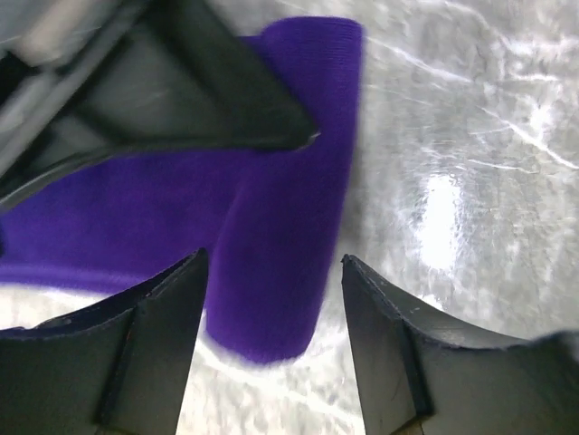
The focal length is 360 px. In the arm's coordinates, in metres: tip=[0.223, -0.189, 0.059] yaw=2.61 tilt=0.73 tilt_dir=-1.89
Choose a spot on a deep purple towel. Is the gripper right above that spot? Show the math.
Deep purple towel: pixel (109, 226)
Going straight down, the gripper lands at: (281, 253)
Offset right in the image ≈ -0.111 m
Offset up in the image ≈ 0.003 m
Image right, in the arm's axes = (cos(yaw), sin(yaw)) = (cos(2.61), sin(2.61)) = (-0.862, 0.507)
Image up, in the arm's axes = (-sin(yaw), cos(yaw)) = (-0.507, -0.862)
Move = offset right * image right + offset up * image up = -0.111 * (-0.862, 0.507) + 0.003 * (-0.507, -0.862) = (0.094, -0.059) m
Target = tip + move = (0.223, -0.189) + (0.094, -0.059) = (0.317, -0.248) m
Length of the move = sqrt(0.094^2 + (-0.059)^2) = 0.111 m
Lined up (within 0.02 m)? 0.111 >= 0.02, so no
